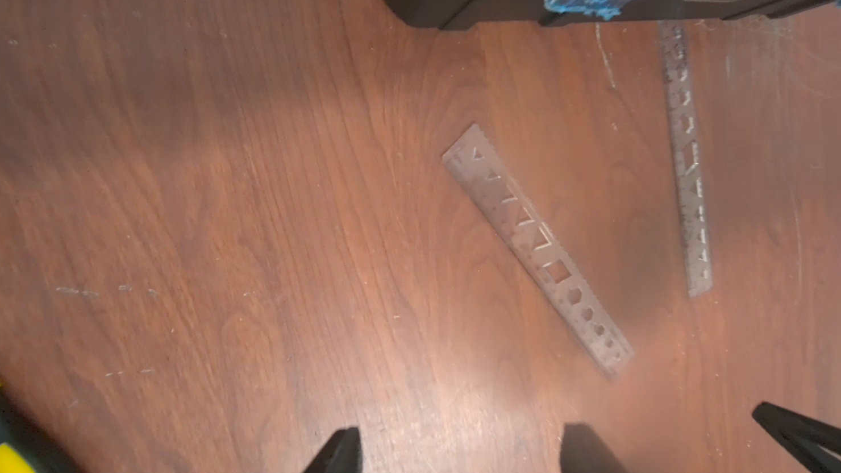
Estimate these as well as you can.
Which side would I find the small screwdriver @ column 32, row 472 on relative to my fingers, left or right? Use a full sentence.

Compared with the jaws, the small screwdriver @ column 32, row 472 is off to the left.

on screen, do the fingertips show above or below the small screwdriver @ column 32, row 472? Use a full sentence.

In the frame, the fingertips are above the small screwdriver @ column 32, row 472.

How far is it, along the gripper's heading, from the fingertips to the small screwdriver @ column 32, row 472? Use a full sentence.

Only counting the approach direction, the small screwdriver @ column 32, row 472 is forward of the fingertip plane by 2.6 cm.

